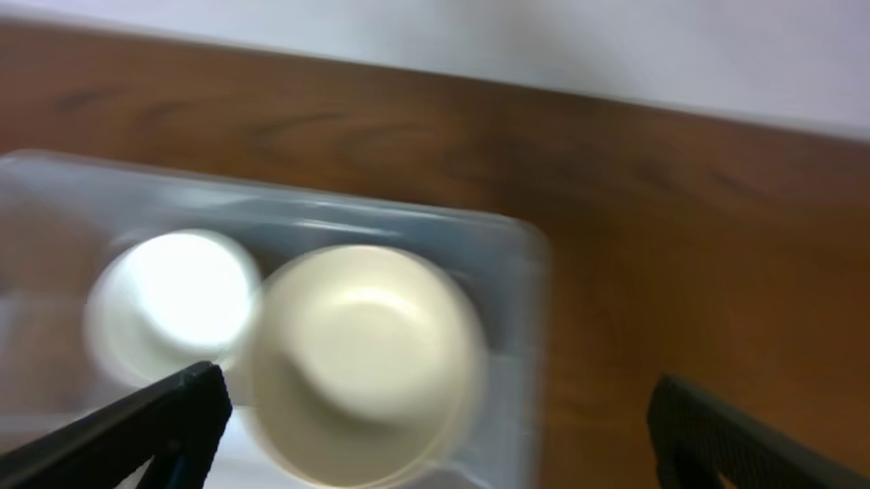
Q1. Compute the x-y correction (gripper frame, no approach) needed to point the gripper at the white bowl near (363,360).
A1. Shift 5.8 centimetres left and 17.4 centimetres down.

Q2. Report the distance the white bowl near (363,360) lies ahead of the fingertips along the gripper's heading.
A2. I'd say 22.5 centimetres.

